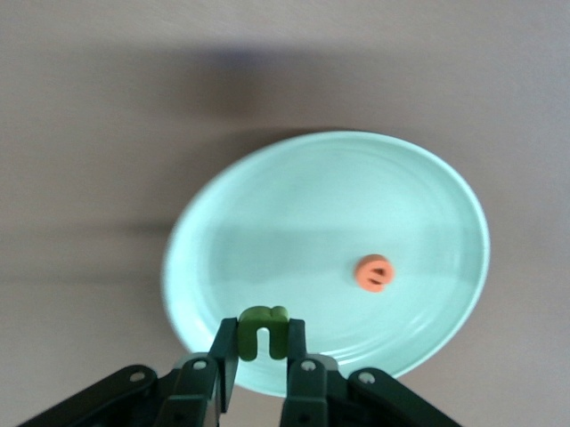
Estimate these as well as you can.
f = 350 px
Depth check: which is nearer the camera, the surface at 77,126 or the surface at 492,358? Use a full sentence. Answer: Measured from the camera, the closer of the surface at 77,126 and the surface at 492,358 is the surface at 77,126.
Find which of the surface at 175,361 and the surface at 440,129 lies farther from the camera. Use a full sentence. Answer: In terms of distance to the camera, between the surface at 175,361 and the surface at 440,129 the larger belongs to the surface at 175,361.
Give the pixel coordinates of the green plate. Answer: 267,222
